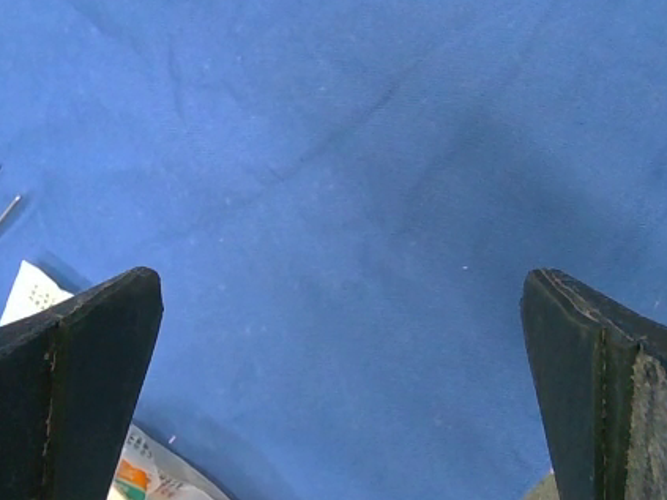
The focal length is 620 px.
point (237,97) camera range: 10.1 inches
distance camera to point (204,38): 10.1 inches
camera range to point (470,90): 9.1 inches
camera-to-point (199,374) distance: 10.8 inches
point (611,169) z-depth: 8.6 inches
